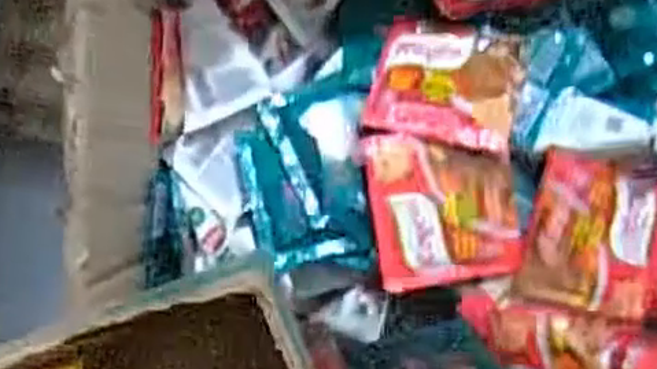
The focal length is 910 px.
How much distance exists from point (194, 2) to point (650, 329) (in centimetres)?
31.3

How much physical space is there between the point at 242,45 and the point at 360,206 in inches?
4.41

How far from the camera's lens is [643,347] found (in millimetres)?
511

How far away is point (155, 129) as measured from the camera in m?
0.502

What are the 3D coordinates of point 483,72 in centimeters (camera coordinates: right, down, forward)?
(8.3, -6.1, 49.2)

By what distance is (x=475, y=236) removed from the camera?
1.596ft

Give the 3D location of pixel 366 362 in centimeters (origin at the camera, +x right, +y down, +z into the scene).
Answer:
(2.0, 9.3, 48.2)

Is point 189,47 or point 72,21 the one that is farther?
point 189,47

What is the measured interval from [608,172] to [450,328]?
0.385 ft

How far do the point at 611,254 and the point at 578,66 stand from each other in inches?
4.15

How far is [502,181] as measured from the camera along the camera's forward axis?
487mm

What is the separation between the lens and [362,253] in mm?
495

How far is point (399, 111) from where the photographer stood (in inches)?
19.15

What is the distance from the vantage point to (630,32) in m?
0.507

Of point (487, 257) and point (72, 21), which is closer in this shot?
point (72, 21)

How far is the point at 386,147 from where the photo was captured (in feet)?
1.568

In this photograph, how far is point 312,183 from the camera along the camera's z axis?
499 millimetres

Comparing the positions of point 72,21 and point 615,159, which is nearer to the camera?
point 72,21

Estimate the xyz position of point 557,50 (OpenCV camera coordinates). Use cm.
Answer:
(12.9, -7.6, 51.5)

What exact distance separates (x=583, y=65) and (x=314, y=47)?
0.151 m
